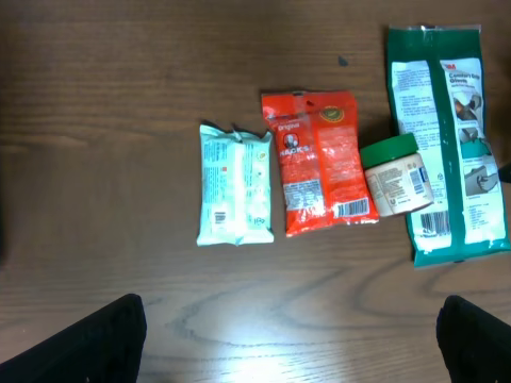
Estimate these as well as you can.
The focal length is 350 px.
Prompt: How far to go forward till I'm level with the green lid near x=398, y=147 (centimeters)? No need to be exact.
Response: 29 centimeters

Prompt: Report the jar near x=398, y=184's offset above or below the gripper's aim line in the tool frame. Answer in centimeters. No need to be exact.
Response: down: 8 centimeters

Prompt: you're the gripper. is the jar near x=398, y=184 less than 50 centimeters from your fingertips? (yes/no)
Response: yes

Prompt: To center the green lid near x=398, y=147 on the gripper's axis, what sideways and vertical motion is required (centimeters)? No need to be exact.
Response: right: 12 centimeters / down: 5 centimeters

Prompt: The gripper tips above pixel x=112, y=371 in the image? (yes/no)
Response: yes

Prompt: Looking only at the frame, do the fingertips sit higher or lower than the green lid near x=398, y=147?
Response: lower

